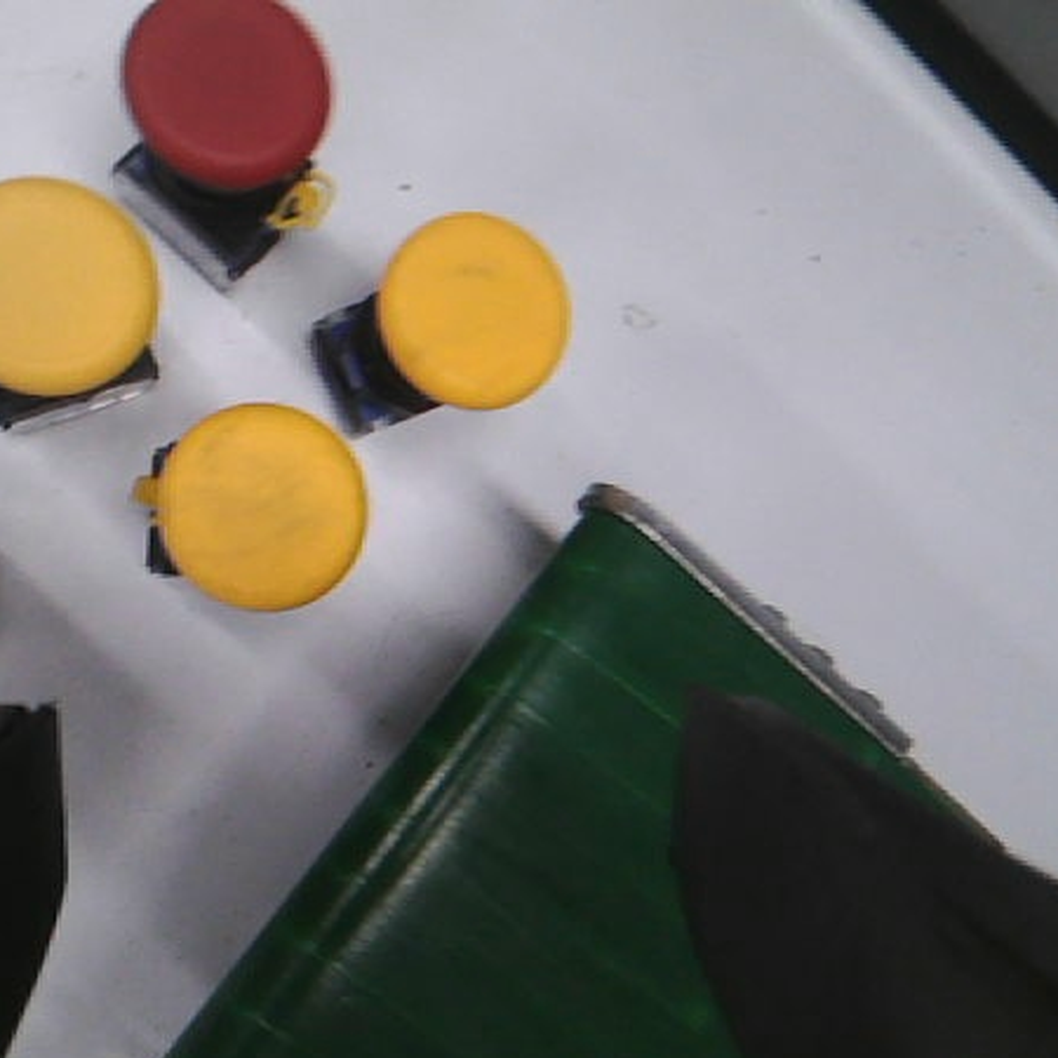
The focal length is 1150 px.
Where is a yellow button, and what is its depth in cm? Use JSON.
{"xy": [43, 271], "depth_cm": 20.0}
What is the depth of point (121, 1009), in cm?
26.7
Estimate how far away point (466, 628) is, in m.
0.290
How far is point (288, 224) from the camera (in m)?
0.250
